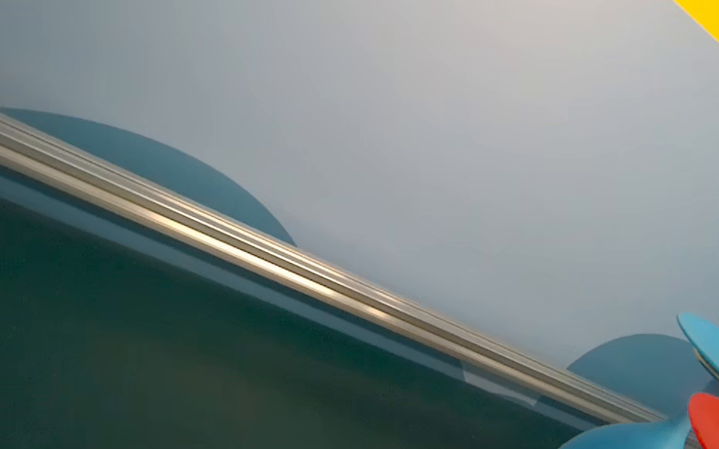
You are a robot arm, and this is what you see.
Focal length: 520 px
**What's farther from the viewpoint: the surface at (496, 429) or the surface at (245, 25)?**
The surface at (496, 429) is the farther one.

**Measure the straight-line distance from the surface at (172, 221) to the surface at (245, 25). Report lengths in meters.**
Straight line: 0.184m.

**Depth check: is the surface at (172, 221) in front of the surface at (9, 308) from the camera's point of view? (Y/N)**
N.

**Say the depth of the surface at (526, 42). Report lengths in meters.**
About 0.486m.

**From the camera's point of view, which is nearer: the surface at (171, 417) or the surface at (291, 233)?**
I'd say the surface at (171, 417).

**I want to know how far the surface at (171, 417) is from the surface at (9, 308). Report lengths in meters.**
It comes to 0.153m.

